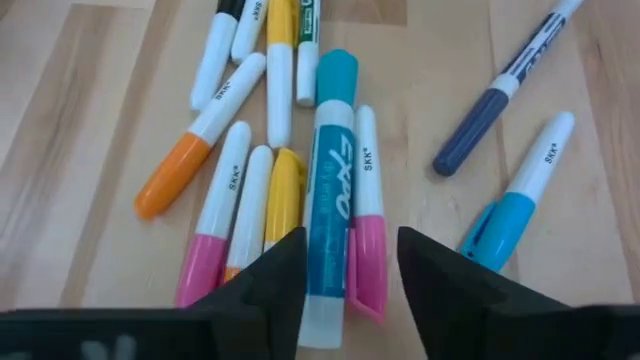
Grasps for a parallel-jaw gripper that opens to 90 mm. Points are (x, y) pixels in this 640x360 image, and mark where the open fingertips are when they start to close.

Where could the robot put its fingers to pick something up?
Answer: [[487, 161], [560, 209]]

